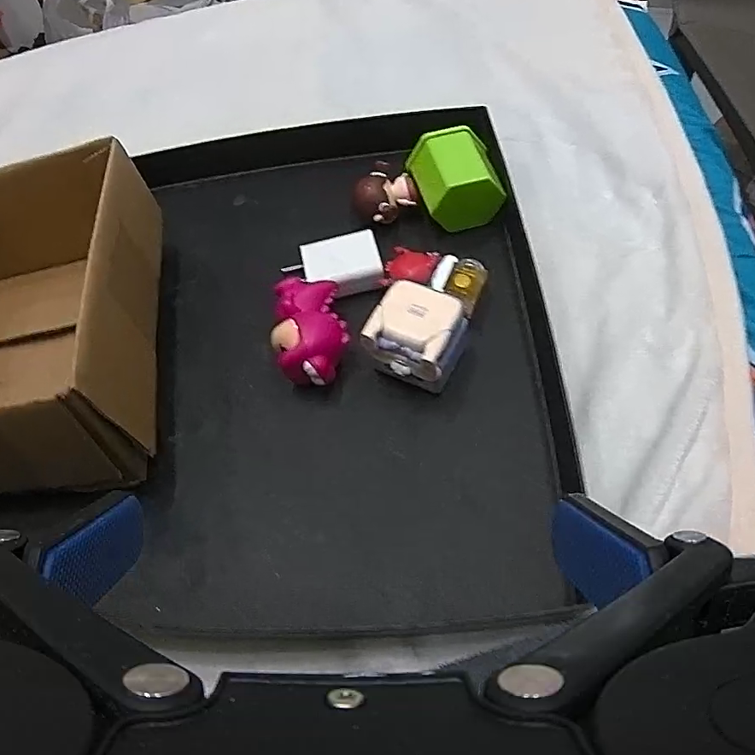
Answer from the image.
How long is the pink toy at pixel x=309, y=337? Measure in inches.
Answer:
2.4 in.
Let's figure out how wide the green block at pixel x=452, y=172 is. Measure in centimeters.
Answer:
4.9 cm.
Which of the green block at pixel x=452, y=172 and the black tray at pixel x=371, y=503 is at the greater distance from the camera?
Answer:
The green block.
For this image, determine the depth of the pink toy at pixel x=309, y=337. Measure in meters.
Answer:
0.347 m.
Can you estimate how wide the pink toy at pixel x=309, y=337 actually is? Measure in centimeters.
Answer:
4.2 cm.
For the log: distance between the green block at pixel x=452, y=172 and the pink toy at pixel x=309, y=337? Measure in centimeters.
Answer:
14.0 cm.
